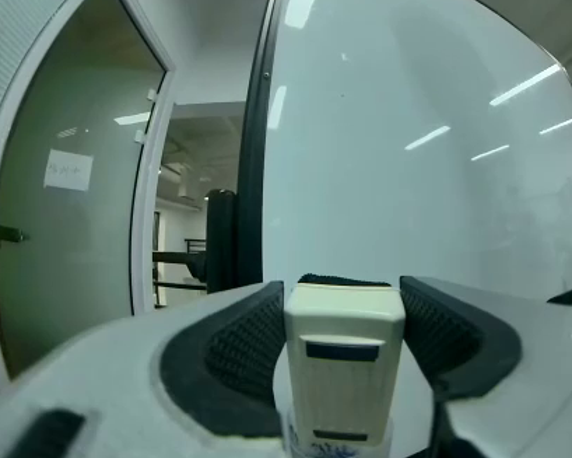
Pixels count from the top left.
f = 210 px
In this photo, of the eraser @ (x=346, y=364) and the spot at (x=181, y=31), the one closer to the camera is the eraser @ (x=346, y=364).
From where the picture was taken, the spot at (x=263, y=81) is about 16.9 centimetres away.
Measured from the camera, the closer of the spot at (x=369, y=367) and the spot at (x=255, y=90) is the spot at (x=369, y=367).
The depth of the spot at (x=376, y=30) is 17.7 centimetres.
